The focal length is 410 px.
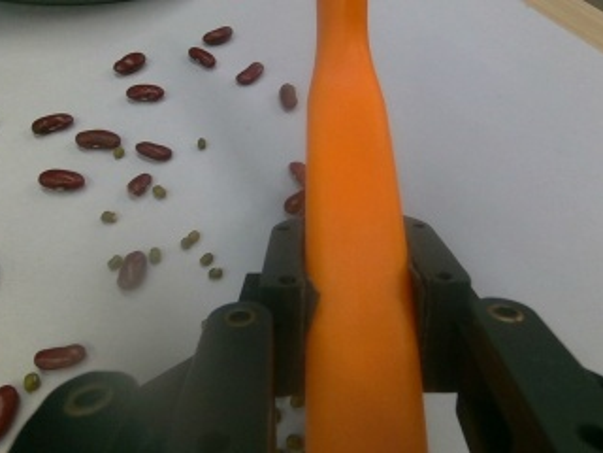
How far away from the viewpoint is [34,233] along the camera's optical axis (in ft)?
0.498

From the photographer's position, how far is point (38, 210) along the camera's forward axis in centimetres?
15.6

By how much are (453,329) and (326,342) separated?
0.024 metres

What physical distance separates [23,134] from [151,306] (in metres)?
0.097

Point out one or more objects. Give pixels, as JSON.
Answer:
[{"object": "handle", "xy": [357, 234]}]

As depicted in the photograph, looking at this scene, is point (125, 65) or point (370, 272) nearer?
point (370, 272)

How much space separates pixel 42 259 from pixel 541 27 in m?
0.313

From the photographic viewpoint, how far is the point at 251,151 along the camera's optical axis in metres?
0.183

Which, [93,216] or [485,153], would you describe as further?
[485,153]

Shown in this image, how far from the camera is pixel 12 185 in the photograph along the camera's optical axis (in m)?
0.160

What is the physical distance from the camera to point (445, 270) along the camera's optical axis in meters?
0.077

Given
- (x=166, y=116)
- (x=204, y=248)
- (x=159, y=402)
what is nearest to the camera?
(x=159, y=402)

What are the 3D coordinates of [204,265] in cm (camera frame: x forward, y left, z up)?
(15.3, 3.6, -1.4)

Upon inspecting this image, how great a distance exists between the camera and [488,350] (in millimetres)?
62

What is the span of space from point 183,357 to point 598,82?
10.91 inches

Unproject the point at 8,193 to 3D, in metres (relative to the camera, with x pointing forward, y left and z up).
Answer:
(0.159, 0.112, 0.013)

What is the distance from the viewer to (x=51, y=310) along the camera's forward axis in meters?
0.139

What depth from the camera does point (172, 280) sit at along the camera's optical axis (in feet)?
0.488
